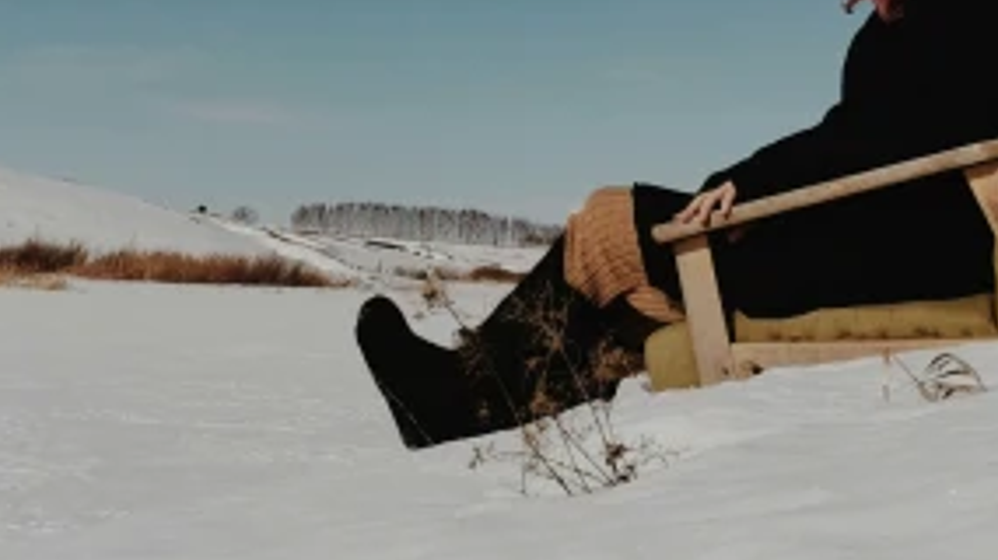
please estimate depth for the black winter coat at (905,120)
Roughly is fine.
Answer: I'd estimate 311 centimeters.
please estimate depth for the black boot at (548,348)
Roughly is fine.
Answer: I'd estimate 326 centimeters.
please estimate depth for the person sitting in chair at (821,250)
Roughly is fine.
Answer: I'd estimate 318 centimeters.
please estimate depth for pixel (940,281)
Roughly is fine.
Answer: I'd estimate 314 centimeters.
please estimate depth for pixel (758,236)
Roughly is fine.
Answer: I'd estimate 322 centimeters.
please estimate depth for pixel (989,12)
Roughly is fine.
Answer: I'd estimate 312 centimeters.
